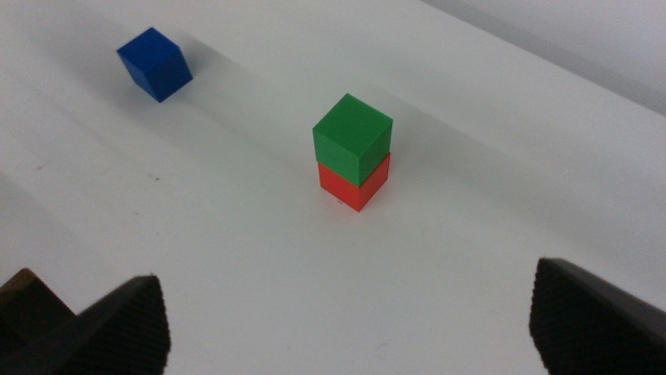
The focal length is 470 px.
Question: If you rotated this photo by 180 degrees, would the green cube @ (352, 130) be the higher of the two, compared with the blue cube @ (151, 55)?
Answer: Yes

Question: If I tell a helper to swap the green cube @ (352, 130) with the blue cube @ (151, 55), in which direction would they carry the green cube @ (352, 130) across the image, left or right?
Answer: Left

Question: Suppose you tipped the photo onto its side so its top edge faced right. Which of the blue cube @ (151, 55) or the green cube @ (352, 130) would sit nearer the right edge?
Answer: The blue cube

